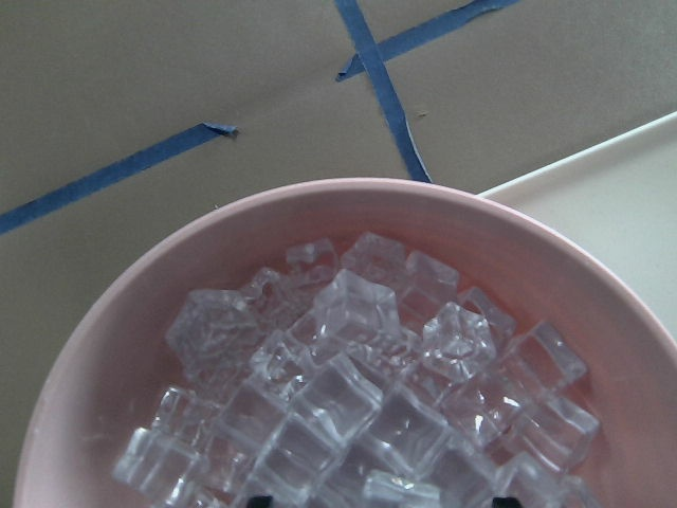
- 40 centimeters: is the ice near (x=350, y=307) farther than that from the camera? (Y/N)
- N
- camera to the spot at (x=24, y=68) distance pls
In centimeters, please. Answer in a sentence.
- The range from the camera to the spot at (x=24, y=68) is 25.9 centimeters.
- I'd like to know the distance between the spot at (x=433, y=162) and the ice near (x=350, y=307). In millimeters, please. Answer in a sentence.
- The spot at (x=433, y=162) and the ice near (x=350, y=307) sit about 98 millimeters from each other.
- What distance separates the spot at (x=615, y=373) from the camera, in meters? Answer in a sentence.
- The spot at (x=615, y=373) has a depth from the camera of 0.162 meters.
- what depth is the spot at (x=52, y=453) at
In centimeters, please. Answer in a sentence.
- From the lens, the spot at (x=52, y=453) is about 15.2 centimeters away.
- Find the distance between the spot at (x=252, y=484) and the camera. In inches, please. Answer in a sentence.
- The distance between the lens and the spot at (x=252, y=484) is 6.9 inches.
